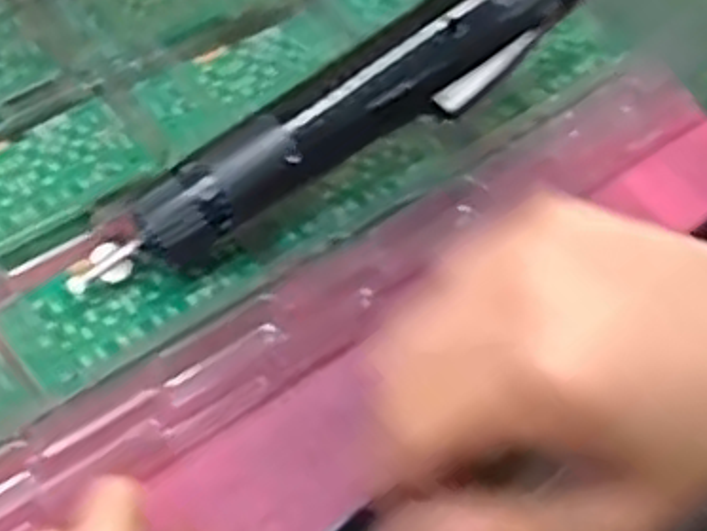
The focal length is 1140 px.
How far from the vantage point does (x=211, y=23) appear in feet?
1.734

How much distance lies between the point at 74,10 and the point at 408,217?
19.3 cm

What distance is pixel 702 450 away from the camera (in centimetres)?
28.2

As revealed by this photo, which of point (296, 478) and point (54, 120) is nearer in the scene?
point (296, 478)

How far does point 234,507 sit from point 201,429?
0.108 feet

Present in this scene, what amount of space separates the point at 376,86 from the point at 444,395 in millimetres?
173

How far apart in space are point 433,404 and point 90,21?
0.310 meters

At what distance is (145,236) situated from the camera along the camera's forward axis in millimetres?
412

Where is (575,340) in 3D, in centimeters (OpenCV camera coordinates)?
(5.4, 1.8, 28.2)

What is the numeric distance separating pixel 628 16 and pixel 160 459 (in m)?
0.331

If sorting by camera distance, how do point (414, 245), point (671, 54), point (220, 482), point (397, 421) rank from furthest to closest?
1. point (671, 54)
2. point (414, 245)
3. point (220, 482)
4. point (397, 421)

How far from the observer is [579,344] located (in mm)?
281

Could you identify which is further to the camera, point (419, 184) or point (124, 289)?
point (419, 184)

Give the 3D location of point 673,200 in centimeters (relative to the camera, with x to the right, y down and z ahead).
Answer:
(14.5, -3.0, 52.2)

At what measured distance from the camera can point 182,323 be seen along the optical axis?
424mm

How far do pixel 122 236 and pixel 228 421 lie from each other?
3.14 inches

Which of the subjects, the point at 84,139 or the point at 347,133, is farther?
the point at 84,139

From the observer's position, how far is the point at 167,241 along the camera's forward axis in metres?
0.412

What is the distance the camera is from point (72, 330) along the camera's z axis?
1.372ft

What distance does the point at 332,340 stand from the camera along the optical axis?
1.452 feet

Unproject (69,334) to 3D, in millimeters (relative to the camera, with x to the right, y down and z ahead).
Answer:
(-105, 25, 417)

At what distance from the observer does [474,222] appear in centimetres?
46.3

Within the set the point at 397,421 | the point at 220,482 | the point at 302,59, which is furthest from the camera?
the point at 302,59
